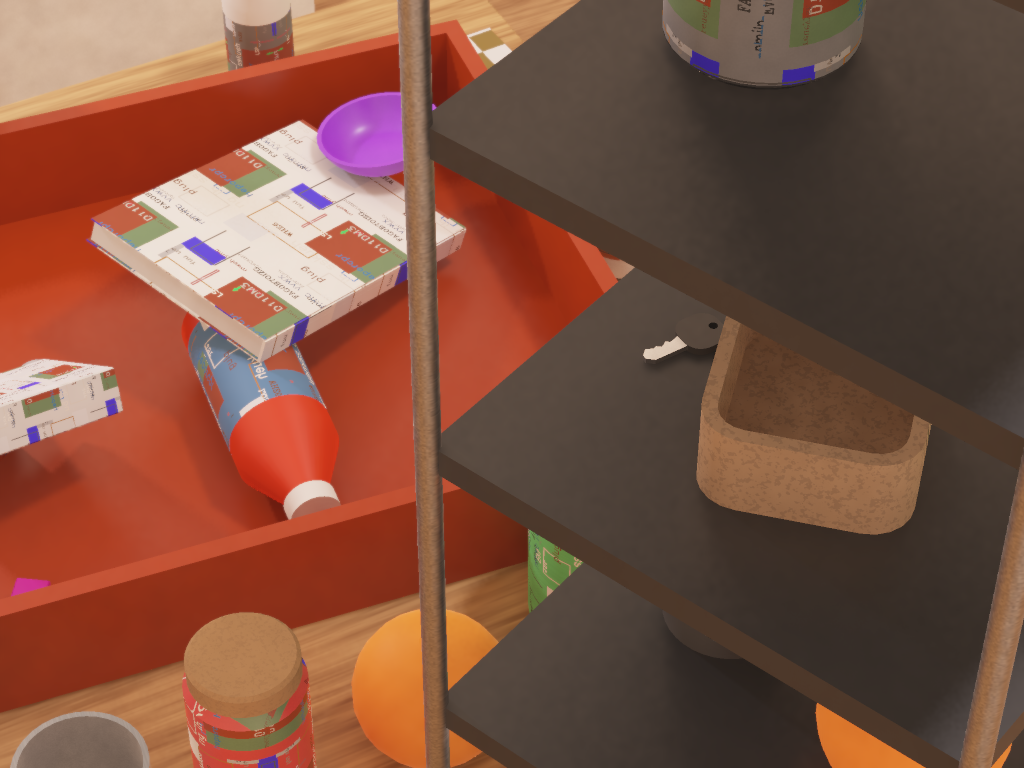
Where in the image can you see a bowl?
(365,135)

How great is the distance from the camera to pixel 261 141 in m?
1.61

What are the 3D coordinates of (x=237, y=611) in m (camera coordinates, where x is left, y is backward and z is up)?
(0.149, -1.375, -0.123)

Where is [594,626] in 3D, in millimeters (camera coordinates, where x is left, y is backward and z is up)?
(-38, -1171, -112)

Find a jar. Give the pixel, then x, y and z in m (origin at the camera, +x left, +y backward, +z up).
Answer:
[248,695], at (0.123, -1.181, -0.145)

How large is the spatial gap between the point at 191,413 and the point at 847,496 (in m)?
0.63

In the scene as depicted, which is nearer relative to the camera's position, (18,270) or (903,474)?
(903,474)

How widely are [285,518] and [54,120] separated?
0.33 m

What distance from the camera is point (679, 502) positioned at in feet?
3.28

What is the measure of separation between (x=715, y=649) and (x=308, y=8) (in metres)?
1.19

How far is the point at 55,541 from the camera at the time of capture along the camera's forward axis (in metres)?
1.44

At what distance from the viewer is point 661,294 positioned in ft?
3.57

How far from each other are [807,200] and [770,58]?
0.201 feet

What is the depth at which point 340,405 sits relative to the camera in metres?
1.52

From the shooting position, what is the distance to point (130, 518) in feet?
4.78

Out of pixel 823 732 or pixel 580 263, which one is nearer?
pixel 823 732

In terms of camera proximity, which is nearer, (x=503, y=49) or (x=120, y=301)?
(x=120, y=301)

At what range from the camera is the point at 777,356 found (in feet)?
3.46

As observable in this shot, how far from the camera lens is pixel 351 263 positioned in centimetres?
153.0
